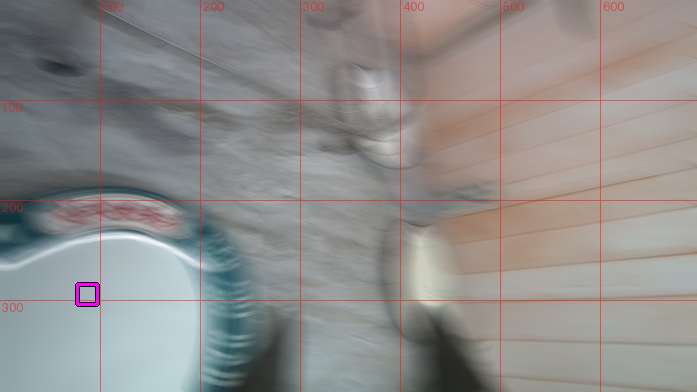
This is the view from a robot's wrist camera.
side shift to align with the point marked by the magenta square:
left: 18.2 centimetres
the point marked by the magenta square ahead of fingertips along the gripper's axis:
7.7 centimetres
